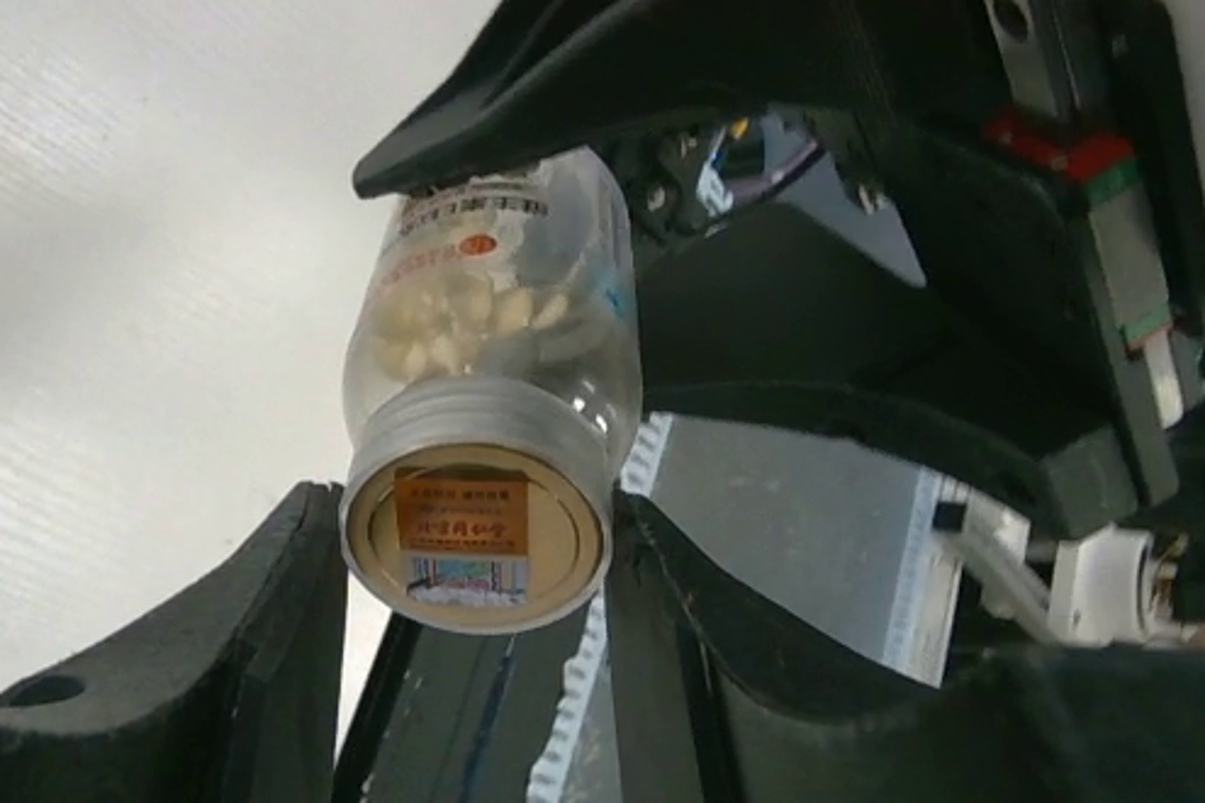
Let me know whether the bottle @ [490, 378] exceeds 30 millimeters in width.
Yes.

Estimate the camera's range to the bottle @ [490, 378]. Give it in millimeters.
Roughly 140 millimeters.

